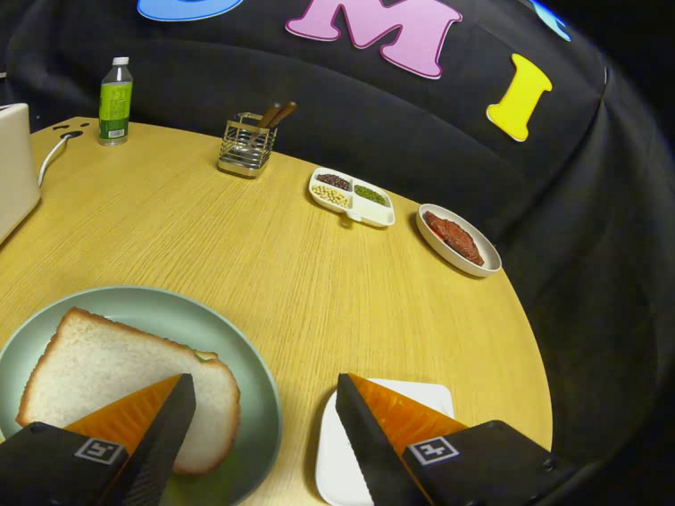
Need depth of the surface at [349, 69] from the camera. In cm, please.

About 50.6 centimetres from the camera.

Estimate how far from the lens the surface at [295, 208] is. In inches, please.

Close to 16.9 inches.

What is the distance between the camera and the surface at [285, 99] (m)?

Maybe 0.555 metres.

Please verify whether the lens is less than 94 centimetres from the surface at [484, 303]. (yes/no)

yes

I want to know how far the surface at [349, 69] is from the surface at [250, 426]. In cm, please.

Looks like 68.3 centimetres.

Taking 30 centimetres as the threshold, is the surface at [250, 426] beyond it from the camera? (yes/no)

no

